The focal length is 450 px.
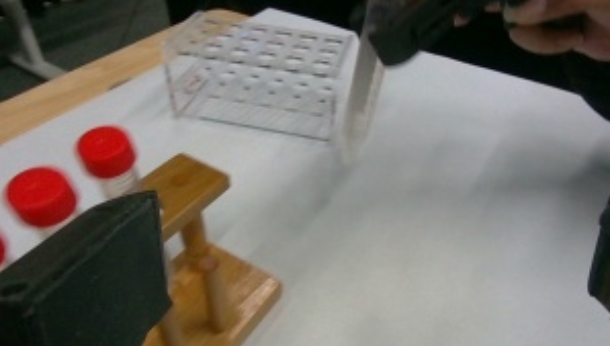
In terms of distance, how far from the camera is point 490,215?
342mm

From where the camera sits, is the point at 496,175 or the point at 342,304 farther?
the point at 496,175

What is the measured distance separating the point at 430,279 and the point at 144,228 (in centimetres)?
25.0

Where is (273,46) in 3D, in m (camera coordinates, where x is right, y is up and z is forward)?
(-0.027, 0.113, 0.405)

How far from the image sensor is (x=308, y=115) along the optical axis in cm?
39.5

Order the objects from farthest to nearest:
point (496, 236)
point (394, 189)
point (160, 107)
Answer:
point (160, 107), point (394, 189), point (496, 236)

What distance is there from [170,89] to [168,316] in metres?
0.26

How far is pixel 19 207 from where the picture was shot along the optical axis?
15.6cm

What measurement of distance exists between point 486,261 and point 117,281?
0.29 meters

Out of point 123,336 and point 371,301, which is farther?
point 371,301

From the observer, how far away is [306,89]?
0.38 meters

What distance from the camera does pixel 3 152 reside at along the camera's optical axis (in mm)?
384

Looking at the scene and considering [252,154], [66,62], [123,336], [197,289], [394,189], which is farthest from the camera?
[66,62]

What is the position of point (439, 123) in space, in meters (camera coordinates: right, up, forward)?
(0.135, 0.049, 0.442)

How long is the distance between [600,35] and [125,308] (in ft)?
0.98

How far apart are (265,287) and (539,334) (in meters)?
0.17

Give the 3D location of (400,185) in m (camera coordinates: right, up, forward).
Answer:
(0.080, -0.010, 0.369)

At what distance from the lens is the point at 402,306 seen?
277mm

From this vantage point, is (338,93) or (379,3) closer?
(379,3)

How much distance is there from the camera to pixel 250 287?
26.9cm

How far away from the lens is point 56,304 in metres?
0.06

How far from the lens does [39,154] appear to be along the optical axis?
38.4 cm

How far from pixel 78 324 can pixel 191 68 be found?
35.6cm
